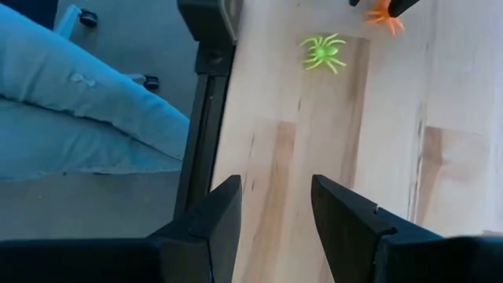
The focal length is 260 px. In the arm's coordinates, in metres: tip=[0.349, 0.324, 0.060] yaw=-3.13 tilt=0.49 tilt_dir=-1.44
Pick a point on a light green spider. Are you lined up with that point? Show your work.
Light green spider: pixel (324, 52)
Where the gripper would land: (279, 181)
Error right in the picture ≈ 0.032 m
Error up in the picture ≈ 0.090 m
Picture right, in the arm's axes = (cos(yaw), sin(yaw)) = (cos(-3.13), sin(-3.13)) = (-1.000, -0.012)
Picture up, in the arm's axes = (-sin(yaw), cos(yaw)) = (0.012, -1.000)
Move = error right * picture right + error up * picture up = 0.032 * (-1.000, -0.012) + 0.090 * (0.012, -1.000) = (-0.031, -0.090) m
Target = tip + move = (0.349, 0.324) + (-0.031, -0.090) = (0.318, 0.234) m
Length of the move = sqrt((-0.031)^2 + (-0.090)^2) = 0.095 m
Lined up (within 0.02 m)? 0.095 >= 0.02, so no
